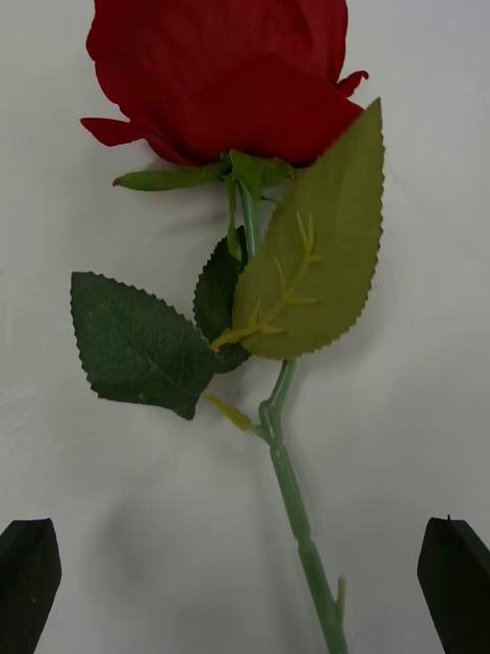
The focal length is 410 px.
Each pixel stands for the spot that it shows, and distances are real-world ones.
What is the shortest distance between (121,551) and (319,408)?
0.269ft

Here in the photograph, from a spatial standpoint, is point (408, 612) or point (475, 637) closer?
point (475, 637)

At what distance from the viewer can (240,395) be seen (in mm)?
146

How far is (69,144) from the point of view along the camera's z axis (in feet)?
0.505

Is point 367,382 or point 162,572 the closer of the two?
point 162,572

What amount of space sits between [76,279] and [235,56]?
0.241 ft

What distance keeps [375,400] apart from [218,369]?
66mm

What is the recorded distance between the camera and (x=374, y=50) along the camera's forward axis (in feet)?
0.618

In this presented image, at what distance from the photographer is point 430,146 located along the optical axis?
18.3cm

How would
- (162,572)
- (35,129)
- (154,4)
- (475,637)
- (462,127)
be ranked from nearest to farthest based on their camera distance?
(475,637) → (154,4) → (162,572) → (35,129) → (462,127)

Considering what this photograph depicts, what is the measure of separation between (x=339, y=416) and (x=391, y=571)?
5.7 cm

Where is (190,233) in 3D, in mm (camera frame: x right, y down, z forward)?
(-21, -35, 155)

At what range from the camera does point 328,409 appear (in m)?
0.151

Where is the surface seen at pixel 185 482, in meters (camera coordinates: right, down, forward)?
(-0.020, 0.053, 0.137)

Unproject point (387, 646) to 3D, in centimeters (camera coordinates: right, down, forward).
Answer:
(4.9, 10.9, 13.7)

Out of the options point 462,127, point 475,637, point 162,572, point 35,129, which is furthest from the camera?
point 462,127

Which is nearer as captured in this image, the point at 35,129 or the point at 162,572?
the point at 162,572

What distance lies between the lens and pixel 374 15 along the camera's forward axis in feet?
0.632

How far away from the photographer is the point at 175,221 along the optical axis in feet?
0.509

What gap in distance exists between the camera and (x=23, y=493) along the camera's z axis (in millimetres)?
128

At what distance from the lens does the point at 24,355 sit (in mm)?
136

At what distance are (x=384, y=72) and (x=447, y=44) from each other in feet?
0.133

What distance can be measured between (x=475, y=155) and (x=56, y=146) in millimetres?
180
